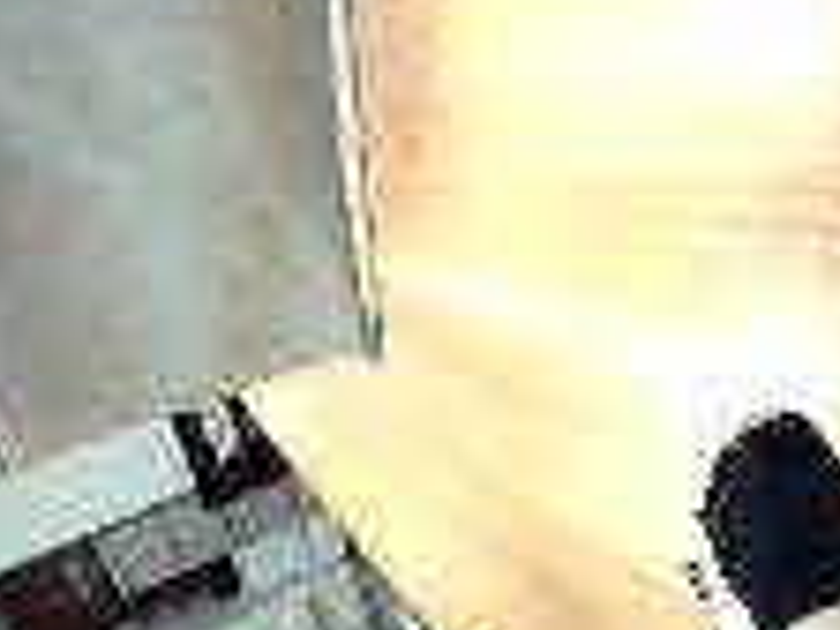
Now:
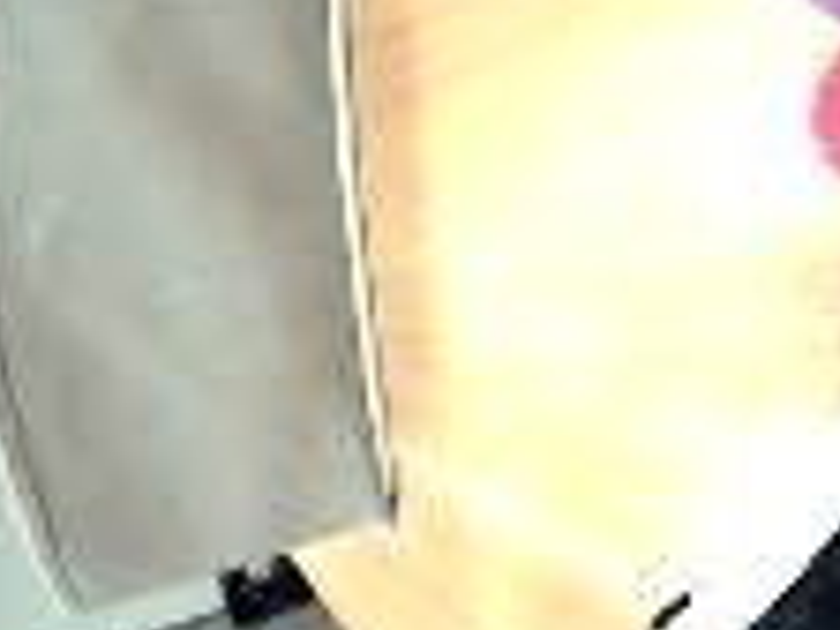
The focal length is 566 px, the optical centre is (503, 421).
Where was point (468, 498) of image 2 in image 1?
[465, 322]
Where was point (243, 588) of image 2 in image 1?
[214, 471]
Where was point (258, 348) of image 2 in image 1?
[213, 133]
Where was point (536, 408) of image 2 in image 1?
[578, 167]
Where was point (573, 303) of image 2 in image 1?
[645, 13]
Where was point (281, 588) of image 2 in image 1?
[251, 466]
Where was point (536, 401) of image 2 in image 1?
[579, 156]
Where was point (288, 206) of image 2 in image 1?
out of view
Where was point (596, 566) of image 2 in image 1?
[651, 372]
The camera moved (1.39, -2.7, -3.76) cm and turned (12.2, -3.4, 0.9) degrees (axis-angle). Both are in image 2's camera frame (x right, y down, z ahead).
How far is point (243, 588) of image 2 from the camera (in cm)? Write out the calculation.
In image 1: (214, 471)
Lens distortion: too large to triangulate
Estimated depth ≈ 252.6 cm
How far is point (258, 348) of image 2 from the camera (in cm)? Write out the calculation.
In image 1: (213, 133)
Lens distortion: too large to triangulate
Estimated depth ≈ 22.1 cm
